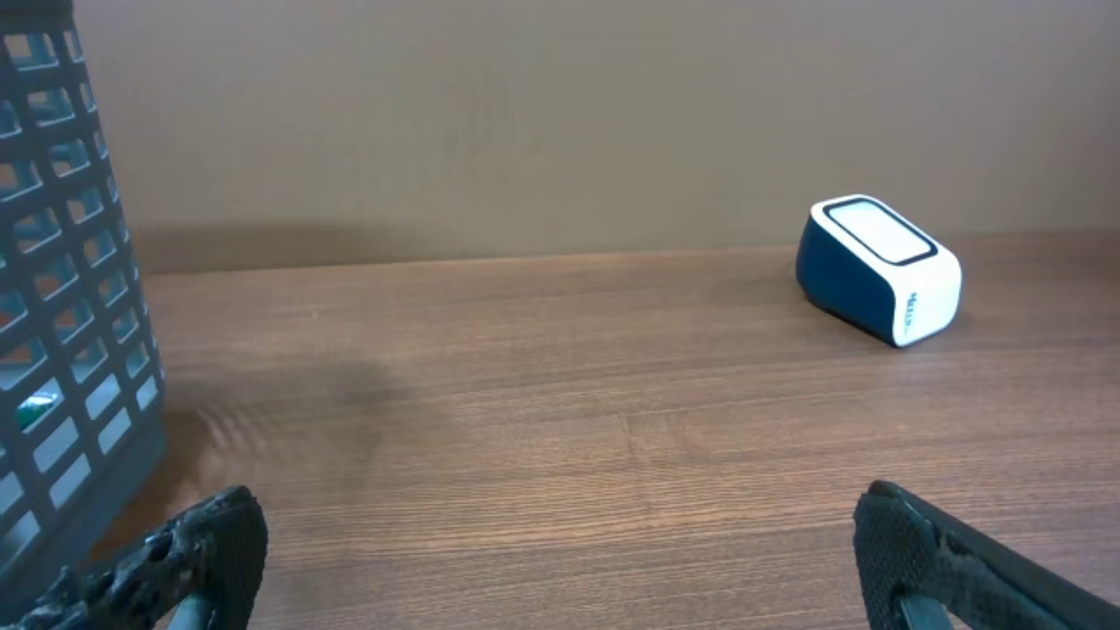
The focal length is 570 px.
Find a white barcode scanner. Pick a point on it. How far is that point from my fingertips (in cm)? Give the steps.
Where the fingertips would meet: at (556, 517), depth ≈ 9.5 cm
White barcode scanner: at (877, 270), depth ≈ 45.0 cm
Forward = object depth − fingertip depth = 45.0 − 9.5 = 35.5 cm
Right of the fingertips ≈ 25.2 cm
Down from the fingertips ≈ -7.0 cm
Distance = √(forward² + right² + down²) = √(35.5² + 25.2² + (-7.0)²) = 44.1 cm
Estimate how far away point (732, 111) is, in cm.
58.5
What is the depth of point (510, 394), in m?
0.42
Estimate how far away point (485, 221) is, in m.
0.62
